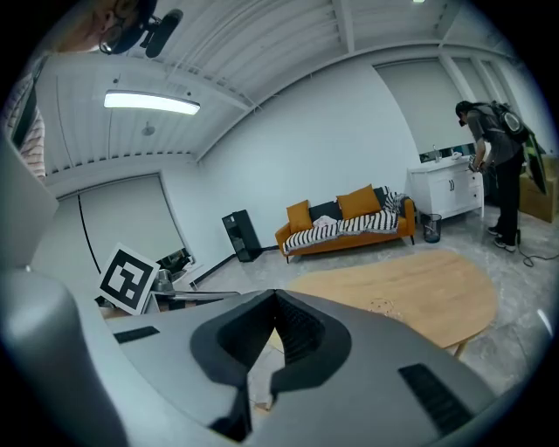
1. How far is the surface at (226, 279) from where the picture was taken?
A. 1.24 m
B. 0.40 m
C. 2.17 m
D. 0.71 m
C
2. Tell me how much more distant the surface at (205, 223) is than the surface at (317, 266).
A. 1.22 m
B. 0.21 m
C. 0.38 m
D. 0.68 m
A
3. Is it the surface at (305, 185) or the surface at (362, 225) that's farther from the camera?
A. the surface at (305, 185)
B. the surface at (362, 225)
A
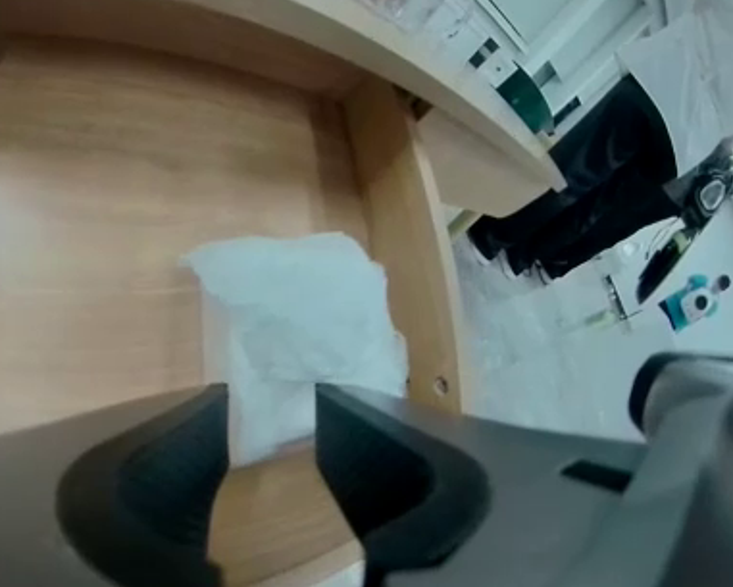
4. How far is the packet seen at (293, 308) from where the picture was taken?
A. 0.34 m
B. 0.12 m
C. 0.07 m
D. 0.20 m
B
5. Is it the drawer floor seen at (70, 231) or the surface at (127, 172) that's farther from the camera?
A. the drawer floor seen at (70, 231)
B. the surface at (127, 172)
B
